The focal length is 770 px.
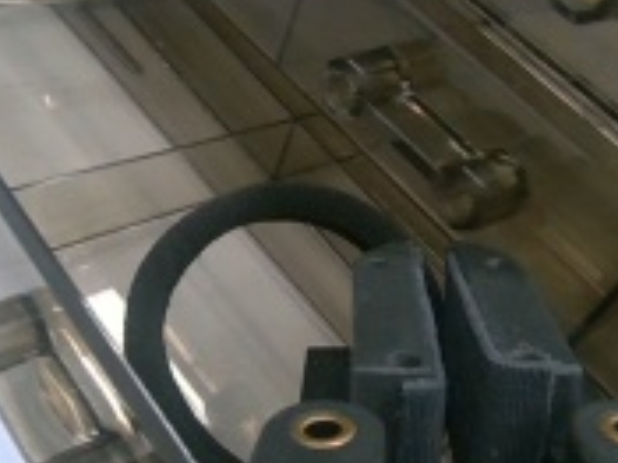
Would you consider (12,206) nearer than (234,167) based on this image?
Yes

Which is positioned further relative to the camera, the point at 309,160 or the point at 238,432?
the point at 309,160

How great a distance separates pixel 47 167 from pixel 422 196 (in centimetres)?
8.0

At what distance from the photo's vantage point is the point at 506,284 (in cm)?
7.8

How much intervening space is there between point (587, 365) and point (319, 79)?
6.5cm

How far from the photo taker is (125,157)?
0.549ft

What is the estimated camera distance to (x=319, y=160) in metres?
0.146

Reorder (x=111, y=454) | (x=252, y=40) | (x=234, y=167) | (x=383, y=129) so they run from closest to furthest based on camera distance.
(x=111, y=454), (x=383, y=129), (x=252, y=40), (x=234, y=167)

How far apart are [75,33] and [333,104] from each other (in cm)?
9.6

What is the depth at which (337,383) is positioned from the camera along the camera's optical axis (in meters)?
0.077

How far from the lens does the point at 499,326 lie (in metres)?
0.068

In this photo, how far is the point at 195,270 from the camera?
152 millimetres

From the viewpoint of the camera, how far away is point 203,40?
0.163 metres

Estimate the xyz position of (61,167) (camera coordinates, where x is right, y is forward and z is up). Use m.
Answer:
(-0.050, 0.160, 0.013)

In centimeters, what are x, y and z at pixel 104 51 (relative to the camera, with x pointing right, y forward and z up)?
(-4.9, 18.8, 4.3)

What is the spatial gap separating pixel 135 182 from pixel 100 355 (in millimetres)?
70

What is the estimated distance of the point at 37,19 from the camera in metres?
0.189

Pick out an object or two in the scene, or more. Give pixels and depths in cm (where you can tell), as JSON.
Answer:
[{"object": "open bottom drawer", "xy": [37, 167], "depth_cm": 15.8}, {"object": "black ring", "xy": [135, 302]}]
